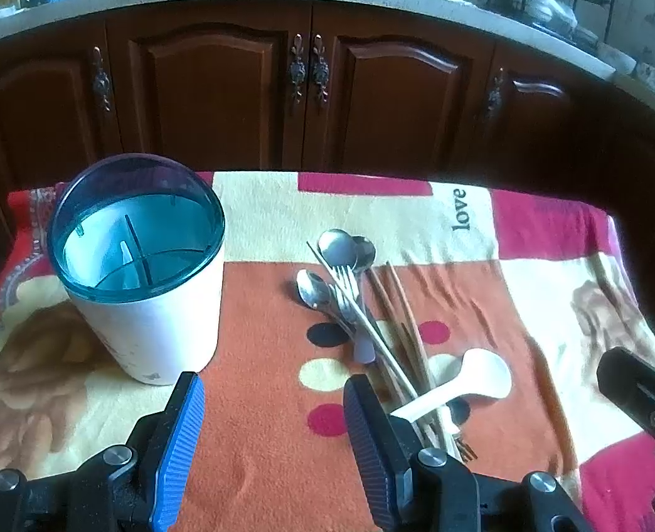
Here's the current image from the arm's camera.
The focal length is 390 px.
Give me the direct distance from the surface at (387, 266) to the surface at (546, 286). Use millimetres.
211 mm
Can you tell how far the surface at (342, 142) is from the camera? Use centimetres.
81.9 cm
